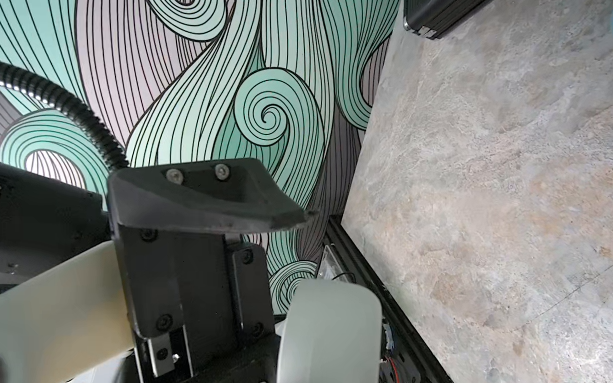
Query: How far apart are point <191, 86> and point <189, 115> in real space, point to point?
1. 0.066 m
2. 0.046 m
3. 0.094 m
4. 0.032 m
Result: 2.
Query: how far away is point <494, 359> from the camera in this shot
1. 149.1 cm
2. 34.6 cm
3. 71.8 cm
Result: 2.
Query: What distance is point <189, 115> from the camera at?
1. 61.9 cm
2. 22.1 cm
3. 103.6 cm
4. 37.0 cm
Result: 1.
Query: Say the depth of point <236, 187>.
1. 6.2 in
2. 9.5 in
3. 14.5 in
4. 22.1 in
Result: 1.
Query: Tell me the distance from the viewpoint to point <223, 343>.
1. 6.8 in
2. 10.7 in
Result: 1.
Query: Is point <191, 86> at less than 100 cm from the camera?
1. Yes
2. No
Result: 1.
